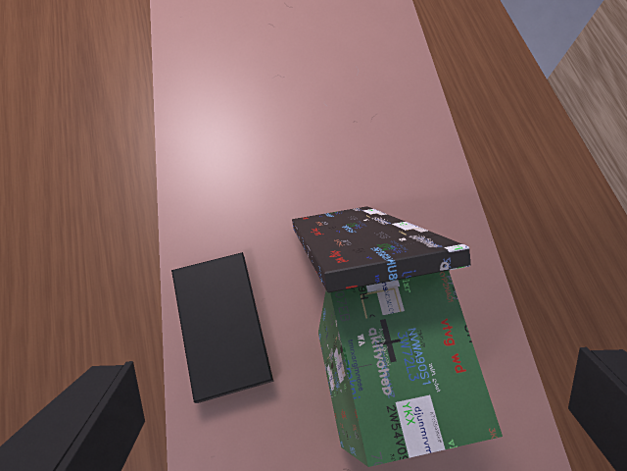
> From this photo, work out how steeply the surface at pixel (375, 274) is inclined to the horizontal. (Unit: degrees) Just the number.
32
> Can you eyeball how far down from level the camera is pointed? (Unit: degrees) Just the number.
68
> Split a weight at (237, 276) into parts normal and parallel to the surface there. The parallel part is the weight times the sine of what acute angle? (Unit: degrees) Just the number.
0
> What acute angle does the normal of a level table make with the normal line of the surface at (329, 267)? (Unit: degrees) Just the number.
57
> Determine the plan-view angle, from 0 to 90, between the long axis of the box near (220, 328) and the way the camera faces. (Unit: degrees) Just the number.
19
